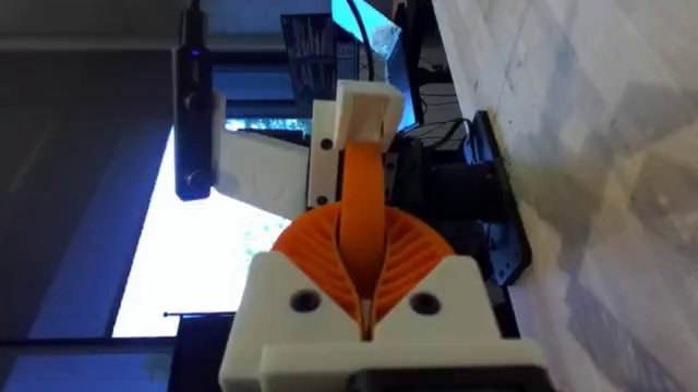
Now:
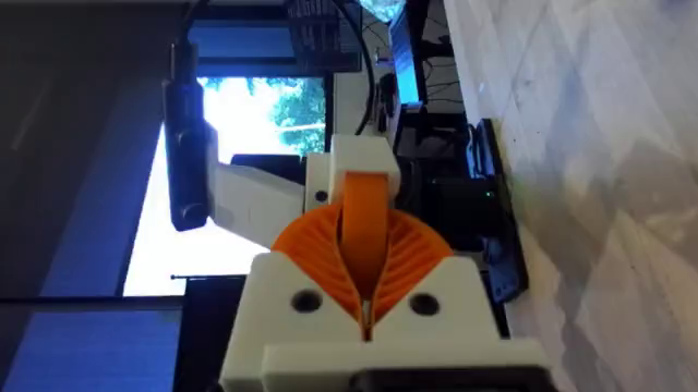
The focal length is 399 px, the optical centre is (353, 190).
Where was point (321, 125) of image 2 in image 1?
hidden
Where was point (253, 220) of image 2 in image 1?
[256, 183]
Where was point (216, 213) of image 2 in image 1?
[220, 179]
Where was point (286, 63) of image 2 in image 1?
[285, 104]
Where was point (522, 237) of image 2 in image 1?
[523, 214]
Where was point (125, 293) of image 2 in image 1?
[115, 334]
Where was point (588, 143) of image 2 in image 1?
[581, 99]
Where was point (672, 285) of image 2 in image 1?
[674, 206]
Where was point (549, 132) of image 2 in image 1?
[543, 102]
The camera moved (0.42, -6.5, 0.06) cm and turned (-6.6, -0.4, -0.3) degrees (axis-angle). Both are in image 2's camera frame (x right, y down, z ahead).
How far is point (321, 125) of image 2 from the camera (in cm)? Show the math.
Match in image 1: hidden, so can't triangulate
Depth ≈ 329.9 cm
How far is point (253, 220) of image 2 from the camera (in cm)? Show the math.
Match in image 1: (256, 183)
Lens distortion: small
Corrected for the turn = (256, 183) rotated by (6.6, 0.4, 0.3) degrees = (258, 136)
Disparity in y = 136 − 220 = -84 px
Pixels from centre = 136 − 190 = -54 px
Depth = (focal length × move down − pixels from centre × move ahead) / disparity = (399 × (-6.5) − (-54) × 0.06) / (-84) = (-2593.5 − (-3.24)) / (-84) = -2590.26 / (-84) = 30.8 cm
